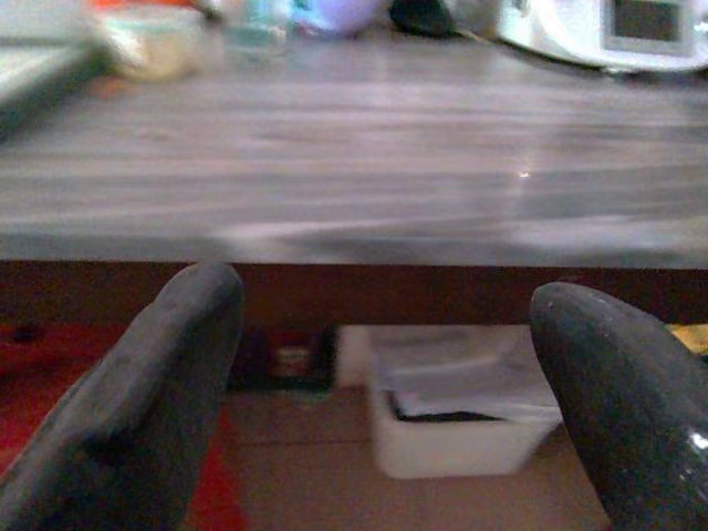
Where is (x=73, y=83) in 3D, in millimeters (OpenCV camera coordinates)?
(-199, -128, 311)

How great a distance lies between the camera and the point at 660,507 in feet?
0.205

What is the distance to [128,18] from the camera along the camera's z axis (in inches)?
14.23

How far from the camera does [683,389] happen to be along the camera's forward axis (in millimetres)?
61

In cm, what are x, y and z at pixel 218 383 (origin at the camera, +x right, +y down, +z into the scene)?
(-2.6, 2.2, 8.5)

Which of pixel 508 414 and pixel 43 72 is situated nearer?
pixel 43 72

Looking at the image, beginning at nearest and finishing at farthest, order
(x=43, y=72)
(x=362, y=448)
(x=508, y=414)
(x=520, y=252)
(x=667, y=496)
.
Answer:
1. (x=667, y=496)
2. (x=520, y=252)
3. (x=43, y=72)
4. (x=508, y=414)
5. (x=362, y=448)

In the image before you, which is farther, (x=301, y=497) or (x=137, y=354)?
(x=301, y=497)

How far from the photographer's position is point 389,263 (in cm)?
21.2

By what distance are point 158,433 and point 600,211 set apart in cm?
25.9

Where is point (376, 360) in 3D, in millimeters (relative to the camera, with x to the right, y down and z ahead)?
(30, 152, 726)

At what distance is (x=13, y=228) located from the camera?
196 mm

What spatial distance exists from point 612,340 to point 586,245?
0.177 m

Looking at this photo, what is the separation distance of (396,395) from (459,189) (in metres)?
0.503

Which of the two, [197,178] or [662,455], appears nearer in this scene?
[662,455]

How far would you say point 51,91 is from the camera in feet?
0.927

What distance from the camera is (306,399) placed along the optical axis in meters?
0.983

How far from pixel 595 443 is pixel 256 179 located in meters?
0.204

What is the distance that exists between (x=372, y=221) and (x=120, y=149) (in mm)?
153

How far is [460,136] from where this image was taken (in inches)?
13.03

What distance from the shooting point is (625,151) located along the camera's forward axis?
13.57 inches

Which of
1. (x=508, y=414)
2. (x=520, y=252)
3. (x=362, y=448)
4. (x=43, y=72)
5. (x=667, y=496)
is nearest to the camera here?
(x=667, y=496)

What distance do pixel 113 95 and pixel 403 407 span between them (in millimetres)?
577
